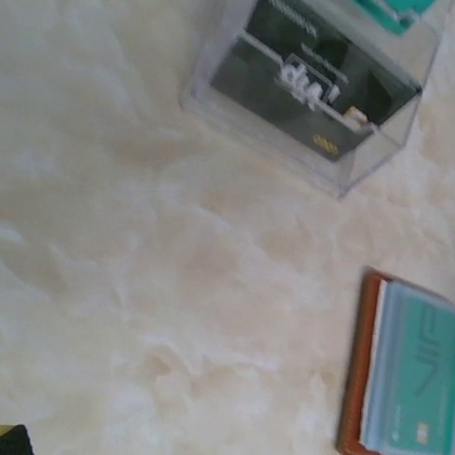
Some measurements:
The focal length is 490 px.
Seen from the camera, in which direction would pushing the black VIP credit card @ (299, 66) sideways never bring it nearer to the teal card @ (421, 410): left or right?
Left
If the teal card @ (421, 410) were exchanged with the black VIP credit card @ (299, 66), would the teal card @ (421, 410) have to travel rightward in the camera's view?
No
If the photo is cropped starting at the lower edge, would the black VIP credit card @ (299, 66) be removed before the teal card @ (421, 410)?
No
